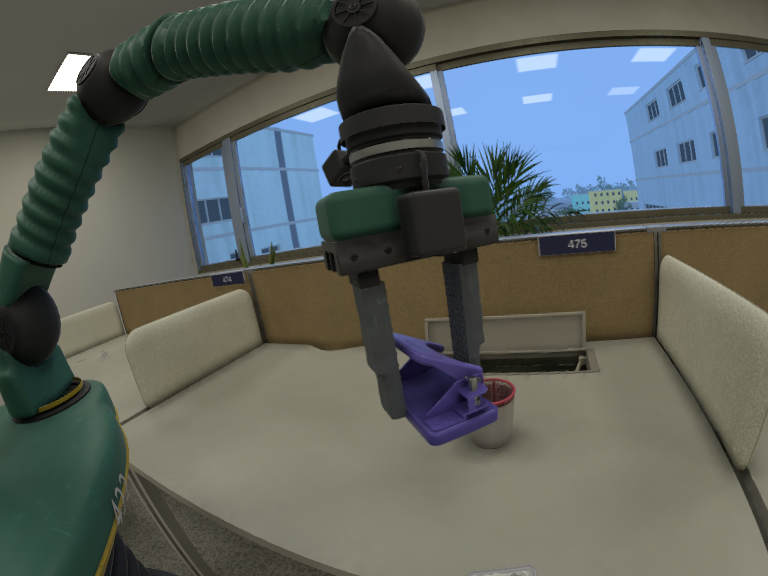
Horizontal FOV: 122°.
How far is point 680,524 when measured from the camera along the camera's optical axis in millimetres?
275

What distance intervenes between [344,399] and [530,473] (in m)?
0.478

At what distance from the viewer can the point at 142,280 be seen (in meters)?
3.365

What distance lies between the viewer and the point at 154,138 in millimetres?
3448

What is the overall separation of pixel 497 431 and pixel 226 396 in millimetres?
738

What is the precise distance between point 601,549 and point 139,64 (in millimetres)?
723

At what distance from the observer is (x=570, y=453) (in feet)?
1.604

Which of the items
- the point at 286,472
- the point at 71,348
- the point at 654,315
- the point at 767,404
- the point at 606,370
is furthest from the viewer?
the point at 71,348

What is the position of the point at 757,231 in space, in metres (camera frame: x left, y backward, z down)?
(-1.016, -0.588, -0.154)

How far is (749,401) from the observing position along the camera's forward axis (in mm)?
295

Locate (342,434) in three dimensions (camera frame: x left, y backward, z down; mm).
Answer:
(84, -680, 295)

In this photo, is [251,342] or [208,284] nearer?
[251,342]

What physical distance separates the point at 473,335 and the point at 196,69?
322mm

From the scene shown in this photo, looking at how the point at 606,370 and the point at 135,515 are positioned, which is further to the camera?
the point at 135,515

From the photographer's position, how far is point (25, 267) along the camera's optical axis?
0.840 feet

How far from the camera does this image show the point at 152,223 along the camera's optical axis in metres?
3.496

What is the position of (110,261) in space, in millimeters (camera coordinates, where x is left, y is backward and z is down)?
(2863, -2999, -277)

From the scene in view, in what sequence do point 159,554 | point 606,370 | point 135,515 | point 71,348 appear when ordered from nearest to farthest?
point 606,370 → point 159,554 → point 135,515 → point 71,348

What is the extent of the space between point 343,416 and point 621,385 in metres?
0.610

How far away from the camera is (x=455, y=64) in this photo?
238.3 cm

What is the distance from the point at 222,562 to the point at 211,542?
141mm

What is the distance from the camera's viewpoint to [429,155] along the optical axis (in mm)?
200

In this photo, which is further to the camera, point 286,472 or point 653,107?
point 653,107
